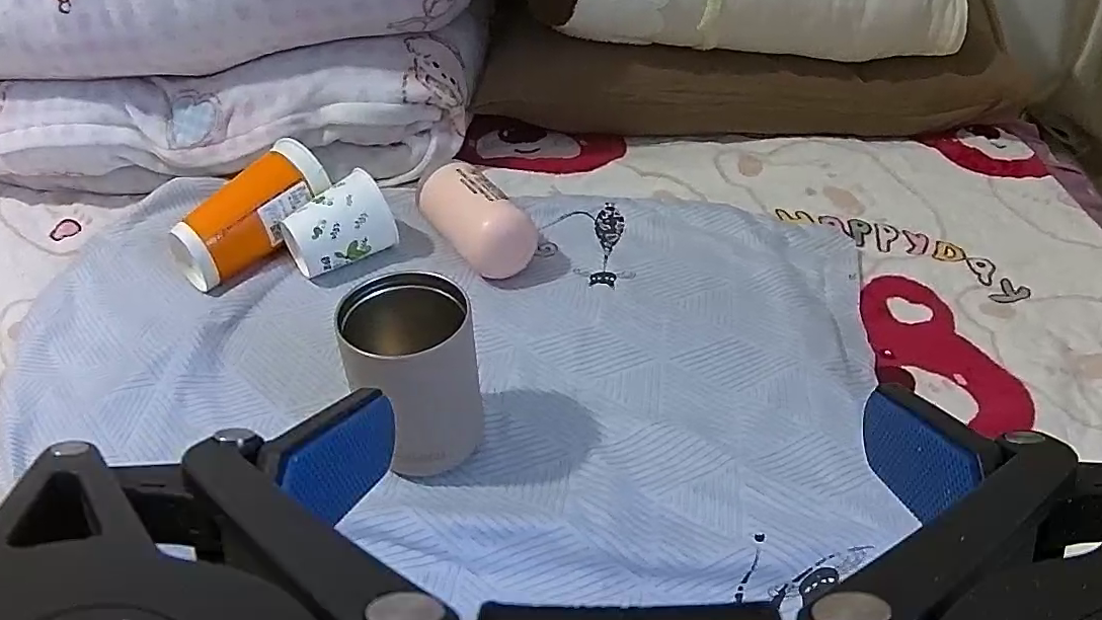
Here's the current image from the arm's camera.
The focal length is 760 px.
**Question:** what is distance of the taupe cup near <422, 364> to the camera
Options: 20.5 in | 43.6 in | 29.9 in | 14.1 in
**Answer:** 14.1 in

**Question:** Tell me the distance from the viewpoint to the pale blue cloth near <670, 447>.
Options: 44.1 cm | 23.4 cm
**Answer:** 44.1 cm

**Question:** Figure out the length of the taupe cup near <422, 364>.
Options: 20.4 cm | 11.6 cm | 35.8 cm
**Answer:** 11.6 cm

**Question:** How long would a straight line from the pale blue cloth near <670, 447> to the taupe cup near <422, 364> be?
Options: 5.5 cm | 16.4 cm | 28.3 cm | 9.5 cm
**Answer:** 16.4 cm

